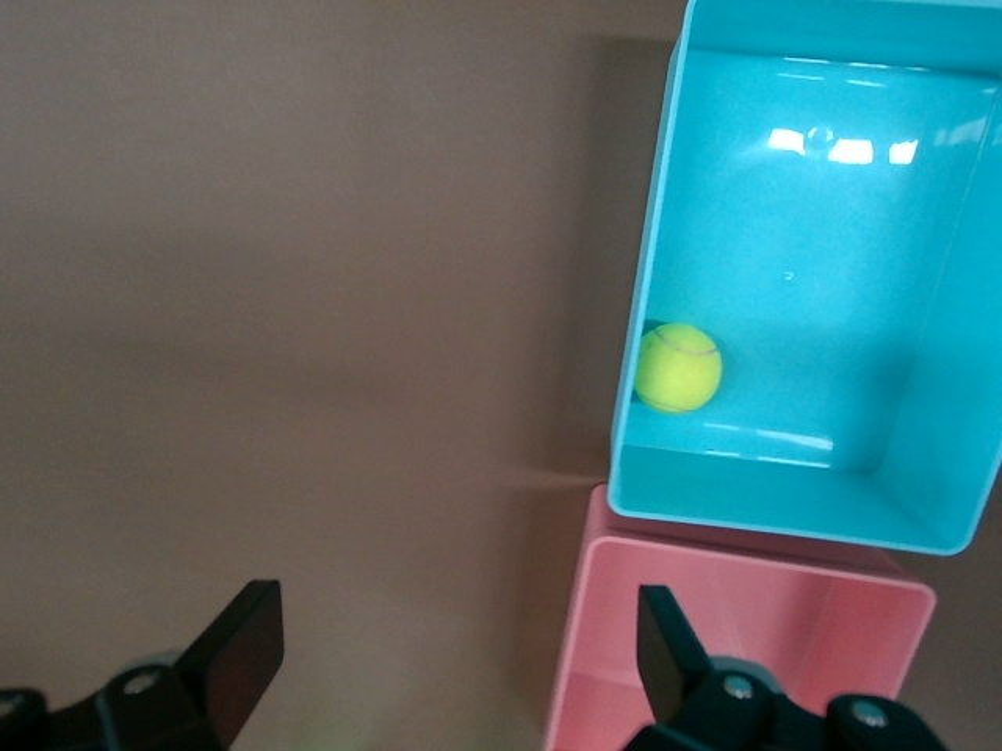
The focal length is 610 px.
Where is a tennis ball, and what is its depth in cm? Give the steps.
Position in the image: (678, 370)
Endpoints: (671, 413), (689, 324)
Apparent span = √((689 − 671)² + (413 − 324)²) = 91 px
True span ≈ 6.7 cm
Distance = focal length × true span ÷ apparent span = 610 × 6.7 ÷ 91 = 44.9 cm
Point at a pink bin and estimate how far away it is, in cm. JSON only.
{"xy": [752, 642], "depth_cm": 53.1}
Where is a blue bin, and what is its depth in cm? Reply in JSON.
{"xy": [782, 517], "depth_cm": 42.7}
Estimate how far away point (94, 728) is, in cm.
9.8
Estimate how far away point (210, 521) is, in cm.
54.3
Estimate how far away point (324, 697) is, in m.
0.59
